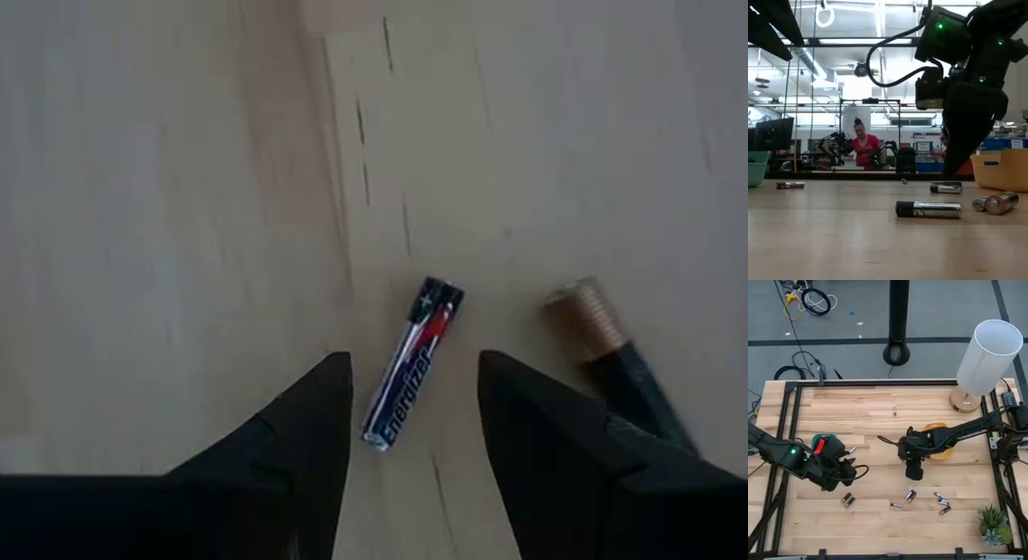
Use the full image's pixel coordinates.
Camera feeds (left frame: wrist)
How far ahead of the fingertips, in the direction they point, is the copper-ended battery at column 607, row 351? 0.3 in
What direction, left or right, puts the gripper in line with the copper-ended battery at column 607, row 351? right
